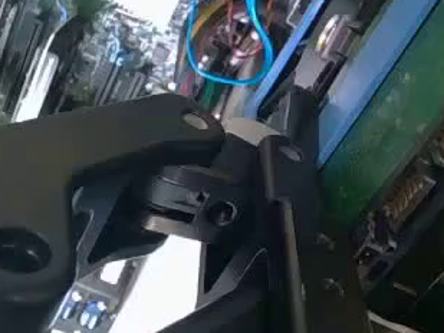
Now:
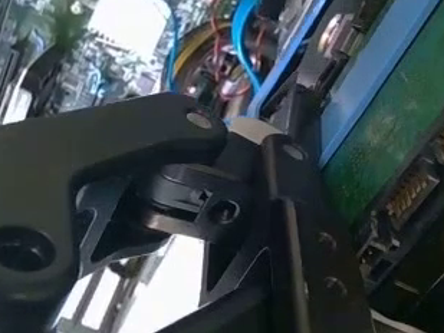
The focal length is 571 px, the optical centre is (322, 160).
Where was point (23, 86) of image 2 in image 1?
[51, 50]
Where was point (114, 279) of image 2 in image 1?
hidden
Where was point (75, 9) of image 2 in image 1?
out of view
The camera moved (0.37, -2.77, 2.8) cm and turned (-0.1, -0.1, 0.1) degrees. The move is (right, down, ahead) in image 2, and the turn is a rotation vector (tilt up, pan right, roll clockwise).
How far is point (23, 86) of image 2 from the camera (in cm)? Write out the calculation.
Match in image 1: (51, 50)
Lens distortion: small
Without the rotation = (51, 50) rotated by (0.1, 0.1, -0.1) degrees = (52, 50)
Shift in y = 50 − 86 = -36 px
Pixels from centre = 50 − 160 = -110 px
Depth = (focal length × move down − pixels from centre × move ahead) / shift = (571 × (-2.77) − (-110) × 2.8) / (-36) = (-1581.67 − (-308)) / (-36) = -1273.67 / (-36) = 35.4 cm
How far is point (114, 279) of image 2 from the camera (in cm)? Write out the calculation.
Match in image 1: hidden, so can't triangulate
Depth ≈ 43.2 cm
